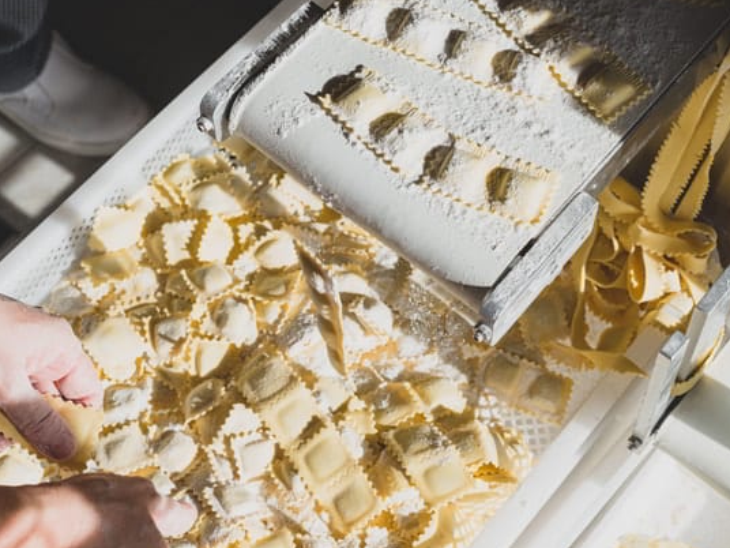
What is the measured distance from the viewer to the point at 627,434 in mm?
1273

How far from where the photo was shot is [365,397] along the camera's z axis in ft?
4.53

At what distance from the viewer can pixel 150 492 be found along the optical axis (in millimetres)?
1156

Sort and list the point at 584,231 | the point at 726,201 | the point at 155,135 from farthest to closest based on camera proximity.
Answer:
the point at 155,135 → the point at 726,201 → the point at 584,231

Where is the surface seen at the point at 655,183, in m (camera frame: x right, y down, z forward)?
(0.32, -0.10, 1.19)

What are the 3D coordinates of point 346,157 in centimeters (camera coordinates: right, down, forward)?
(-2, -10, 98)

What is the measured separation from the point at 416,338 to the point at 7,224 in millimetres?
872

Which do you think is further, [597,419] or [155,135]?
[155,135]

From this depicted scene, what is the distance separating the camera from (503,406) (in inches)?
53.9

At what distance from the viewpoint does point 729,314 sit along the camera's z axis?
4.11 feet

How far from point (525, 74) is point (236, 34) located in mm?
1182

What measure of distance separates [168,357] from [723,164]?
0.73m

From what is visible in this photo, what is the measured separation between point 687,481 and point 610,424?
113 mm

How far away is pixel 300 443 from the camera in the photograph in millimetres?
1335

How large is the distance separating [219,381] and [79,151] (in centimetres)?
76

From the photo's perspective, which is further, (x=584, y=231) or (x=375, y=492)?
(x=375, y=492)

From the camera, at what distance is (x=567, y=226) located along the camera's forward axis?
3.02ft

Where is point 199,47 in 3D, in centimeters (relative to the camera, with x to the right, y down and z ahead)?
(-31, -43, 207)

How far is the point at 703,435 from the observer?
1174mm

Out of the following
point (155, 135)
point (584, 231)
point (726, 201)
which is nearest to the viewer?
point (584, 231)

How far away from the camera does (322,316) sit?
1318 millimetres

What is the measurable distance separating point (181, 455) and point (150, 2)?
108 centimetres

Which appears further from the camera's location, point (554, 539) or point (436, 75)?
point (554, 539)
